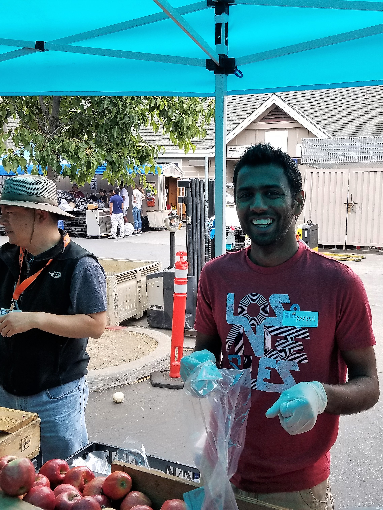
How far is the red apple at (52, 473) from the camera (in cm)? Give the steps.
Edge pixels: (47, 477), (66, 462)
True size ≈ 9.5 cm
Size in the image = √((66 − 47)² + (477 − 462)²) = 24 px
Focal length ≈ 460 px
Distance from the camera = focal length × true size / size in the image = 460 × 9.5 / 24 = 182.1 cm
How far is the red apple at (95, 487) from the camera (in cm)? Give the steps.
Edge pixels: (83, 495), (106, 476)
True size ≈ 10.6 cm
Size in the image = √((106 − 83)² + (495 − 476)²) = 30 px
Distance from the camera = focal length × true size / size in the image = 460 × 10.6 / 30 = 162.5 cm
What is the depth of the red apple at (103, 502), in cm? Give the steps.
Edge pixels: (92, 496), (112, 507)
True size ≈ 8.1 cm
Size in the image = √((112 − 92)² + (507 − 496)²) = 23 px
Distance from the camera = focal length × true size / size in the image = 460 × 8.1 / 23 = 162.0 cm
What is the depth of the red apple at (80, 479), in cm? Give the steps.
Edge pixels: (62, 483), (93, 473)
True size ≈ 12.4 cm
Size in the image = √((93 − 62)² + (483 − 473)²) = 33 px
Distance from the camera = focal length × true size / size in the image = 460 × 12.4 / 33 = 172.8 cm
